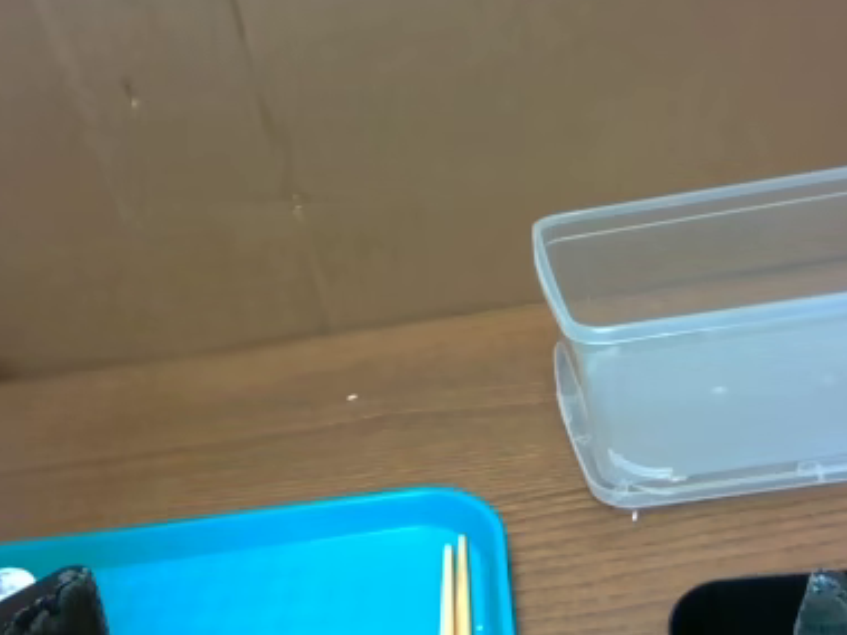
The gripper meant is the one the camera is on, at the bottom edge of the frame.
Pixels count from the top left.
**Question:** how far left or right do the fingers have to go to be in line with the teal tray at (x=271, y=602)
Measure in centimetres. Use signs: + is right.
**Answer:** -8.8

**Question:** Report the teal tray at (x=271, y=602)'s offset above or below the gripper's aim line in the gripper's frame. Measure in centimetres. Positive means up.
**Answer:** -19.4

